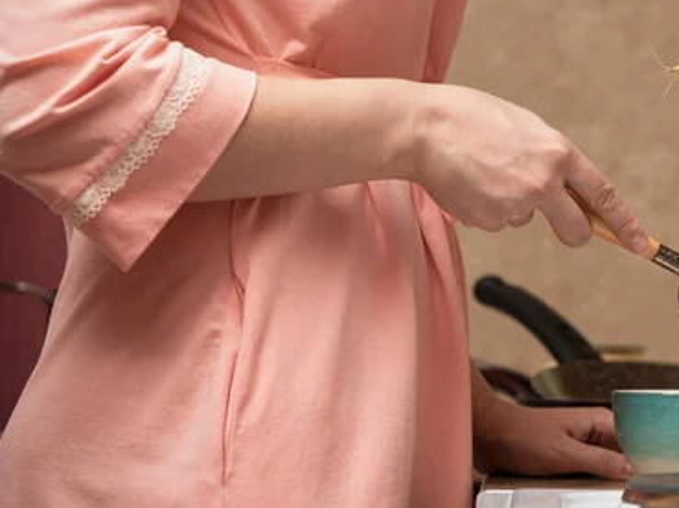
Depth to the pink sleeve cuff at (164, 159), please.
a. 1.39 m
b. 11.08 m
c. 2.78 m
d. 5.55 m
Answer: a
How far apart are the pink sleeve cuff at (164, 159) and the spot at pixel (324, 427) in real space, point to point?
a. 0.14 m
b. 0.21 m
Answer: b
Could you tell me how far apart the spot at pixel (383, 11) and the spot at pixel (8, 137) really are?
a. 0.10 m
b. 0.14 m
c. 0.29 m
d. 0.20 m
Answer: c
Work out how far the spot at pixel (324, 427) is from the camera's viewpoint.
a. 1.44 m
b. 7.59 m
c. 2.51 m
d. 4.36 m
Answer: a
The spot at pixel (383, 11) is how far from the camera?
a. 2.36 m
b. 1.53 m
Answer: b
